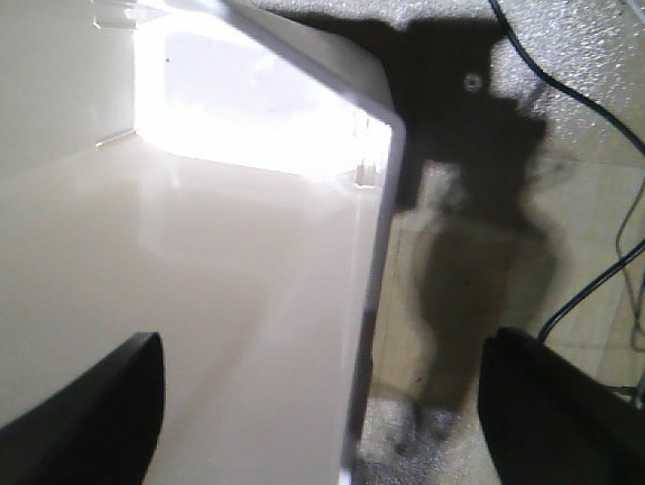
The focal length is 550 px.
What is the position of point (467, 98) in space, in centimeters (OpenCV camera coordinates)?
(15.4, -15.3, 58.7)

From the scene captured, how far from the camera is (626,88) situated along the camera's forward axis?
55.8 centimetres

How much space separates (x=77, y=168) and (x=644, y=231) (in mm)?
570

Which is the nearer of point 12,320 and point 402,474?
point 12,320

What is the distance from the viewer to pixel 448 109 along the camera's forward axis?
0.589 m

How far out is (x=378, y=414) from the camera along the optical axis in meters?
0.752

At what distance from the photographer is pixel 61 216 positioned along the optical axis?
41.9cm

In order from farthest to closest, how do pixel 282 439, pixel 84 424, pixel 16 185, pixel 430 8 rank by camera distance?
pixel 430 8 > pixel 16 185 > pixel 282 439 > pixel 84 424

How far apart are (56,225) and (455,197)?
1.328 feet

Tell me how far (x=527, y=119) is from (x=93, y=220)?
0.437m

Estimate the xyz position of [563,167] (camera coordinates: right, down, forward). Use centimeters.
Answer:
(25.7, -8.0, 59.1)

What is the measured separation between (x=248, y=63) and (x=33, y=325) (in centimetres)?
39.0

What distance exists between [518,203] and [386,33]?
23.2 centimetres

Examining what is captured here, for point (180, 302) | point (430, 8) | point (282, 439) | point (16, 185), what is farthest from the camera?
point (430, 8)

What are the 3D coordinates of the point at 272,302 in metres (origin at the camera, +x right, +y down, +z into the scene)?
(-0.032, 0.038, 0.355)

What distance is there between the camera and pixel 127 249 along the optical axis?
0.398m

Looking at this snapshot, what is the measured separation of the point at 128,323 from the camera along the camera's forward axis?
0.329m

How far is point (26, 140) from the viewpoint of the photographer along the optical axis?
44.3 centimetres

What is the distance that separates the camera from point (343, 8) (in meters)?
0.575

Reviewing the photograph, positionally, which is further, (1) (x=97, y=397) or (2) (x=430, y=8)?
(2) (x=430, y=8)

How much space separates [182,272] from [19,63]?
192 millimetres

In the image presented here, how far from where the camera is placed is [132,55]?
0.600 m

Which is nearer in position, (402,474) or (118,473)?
(118,473)
